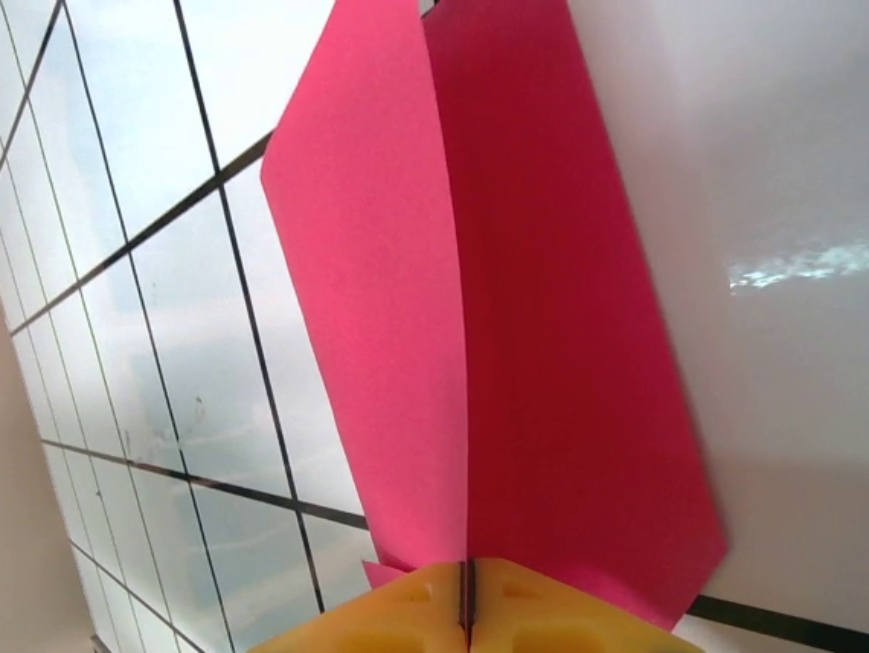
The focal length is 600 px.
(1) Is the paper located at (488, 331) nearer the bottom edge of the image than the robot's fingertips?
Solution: No.
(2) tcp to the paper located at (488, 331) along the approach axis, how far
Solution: 3cm.
